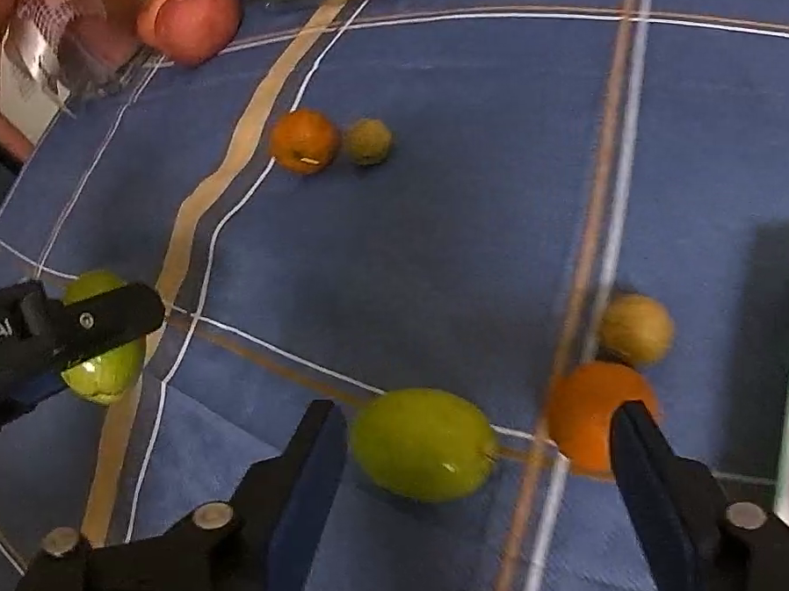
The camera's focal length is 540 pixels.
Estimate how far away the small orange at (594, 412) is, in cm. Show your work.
True span ≈ 3.5 cm
Endpoints: (561, 451), (633, 369)
Span in the image = sqrt((633 - 561)^2 + (451 - 369)^2) = 109 px
Depth = focal length * true span / span in the image = 540 * 3.5 / 109 = 17.3 cm
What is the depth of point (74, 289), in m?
0.161
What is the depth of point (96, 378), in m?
0.154
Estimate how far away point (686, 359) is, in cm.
18.2
